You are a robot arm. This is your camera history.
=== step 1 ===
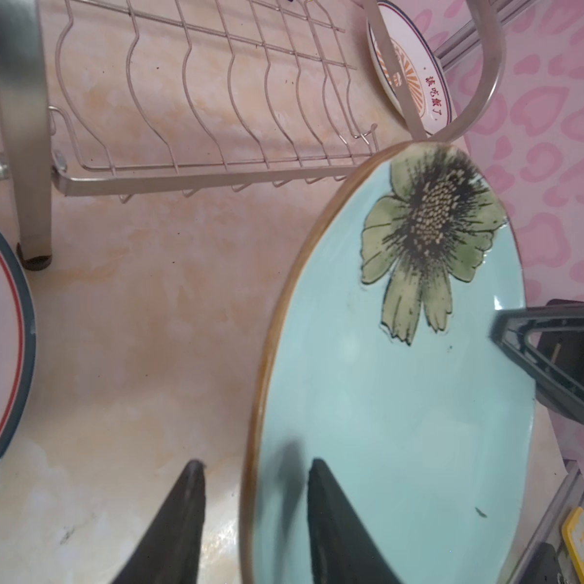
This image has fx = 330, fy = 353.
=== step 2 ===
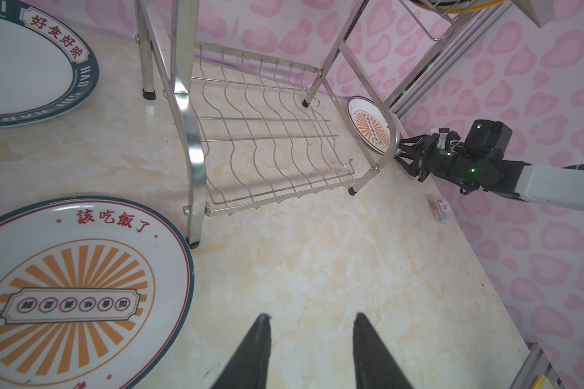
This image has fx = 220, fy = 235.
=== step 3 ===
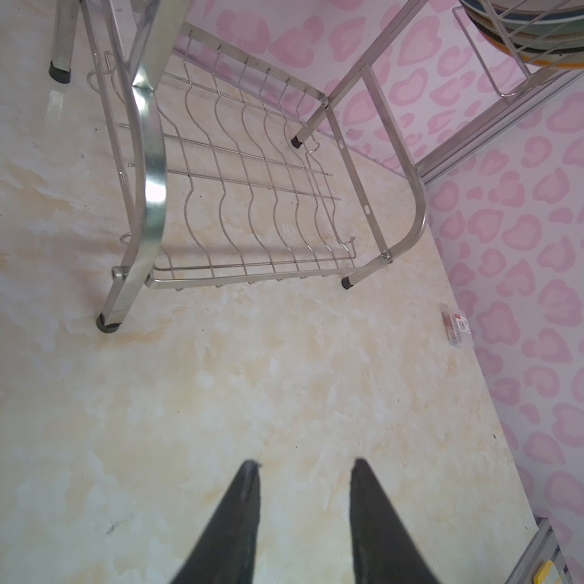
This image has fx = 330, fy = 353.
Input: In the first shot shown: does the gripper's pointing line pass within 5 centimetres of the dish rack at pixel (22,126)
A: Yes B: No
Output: B
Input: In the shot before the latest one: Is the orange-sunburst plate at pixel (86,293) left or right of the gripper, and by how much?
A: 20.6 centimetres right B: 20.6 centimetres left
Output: B
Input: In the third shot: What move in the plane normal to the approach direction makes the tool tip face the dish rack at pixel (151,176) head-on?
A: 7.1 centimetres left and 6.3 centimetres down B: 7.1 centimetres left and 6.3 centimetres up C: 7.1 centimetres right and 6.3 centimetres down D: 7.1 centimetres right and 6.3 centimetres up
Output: B
